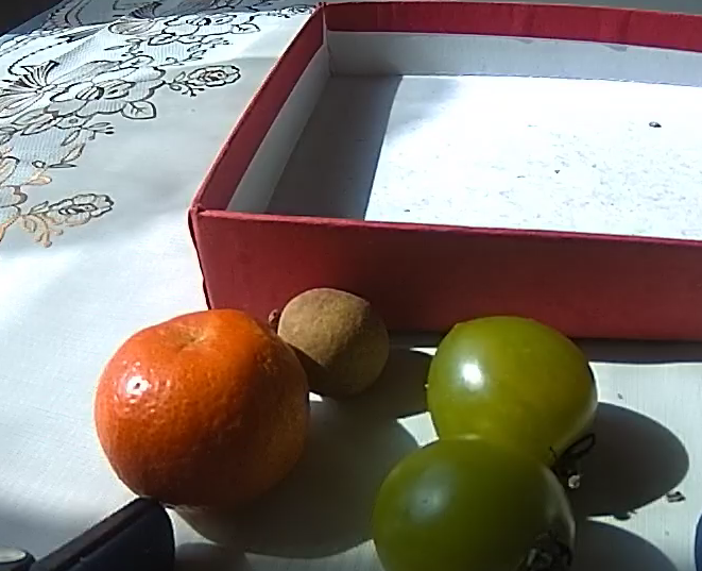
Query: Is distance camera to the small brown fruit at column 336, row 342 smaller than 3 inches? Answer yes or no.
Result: No
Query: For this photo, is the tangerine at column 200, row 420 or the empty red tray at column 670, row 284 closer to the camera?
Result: The tangerine
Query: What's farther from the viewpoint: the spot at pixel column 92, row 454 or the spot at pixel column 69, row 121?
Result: The spot at pixel column 69, row 121
